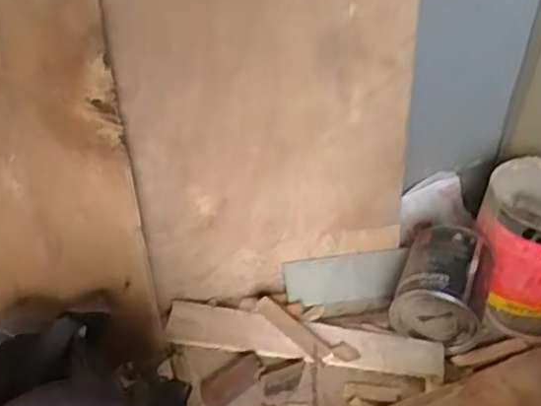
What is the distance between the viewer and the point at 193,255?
89.4 centimetres

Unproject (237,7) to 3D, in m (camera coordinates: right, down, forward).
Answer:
(-0.037, -0.220, 0.764)

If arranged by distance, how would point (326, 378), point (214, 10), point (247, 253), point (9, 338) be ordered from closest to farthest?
1. point (9, 338)
2. point (214, 10)
3. point (326, 378)
4. point (247, 253)

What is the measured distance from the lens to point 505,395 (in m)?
0.830

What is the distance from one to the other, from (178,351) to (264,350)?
108 mm

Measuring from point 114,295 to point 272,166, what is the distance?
0.260 m

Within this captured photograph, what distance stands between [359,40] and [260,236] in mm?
286

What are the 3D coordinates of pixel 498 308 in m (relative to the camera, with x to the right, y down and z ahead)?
(0.306, 0.143, 0.932)

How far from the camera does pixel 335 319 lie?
0.910m

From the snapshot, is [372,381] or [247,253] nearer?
[372,381]

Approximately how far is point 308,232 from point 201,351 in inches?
8.58

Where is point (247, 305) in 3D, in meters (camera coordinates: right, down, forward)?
(-0.031, 0.139, 0.922)

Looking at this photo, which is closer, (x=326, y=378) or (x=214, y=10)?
(x=214, y=10)

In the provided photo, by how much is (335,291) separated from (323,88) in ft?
0.930

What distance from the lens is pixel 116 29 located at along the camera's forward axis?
76.2 cm

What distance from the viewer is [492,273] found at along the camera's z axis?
89.5 centimetres

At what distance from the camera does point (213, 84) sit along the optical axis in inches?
31.73

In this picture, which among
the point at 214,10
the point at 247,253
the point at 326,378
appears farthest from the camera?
the point at 247,253

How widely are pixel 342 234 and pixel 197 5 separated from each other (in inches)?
14.84

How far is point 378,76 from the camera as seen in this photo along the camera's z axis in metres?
0.863

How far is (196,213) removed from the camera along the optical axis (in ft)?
2.881

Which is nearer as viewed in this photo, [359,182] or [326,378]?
[326,378]

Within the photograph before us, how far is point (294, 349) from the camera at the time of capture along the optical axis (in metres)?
0.863
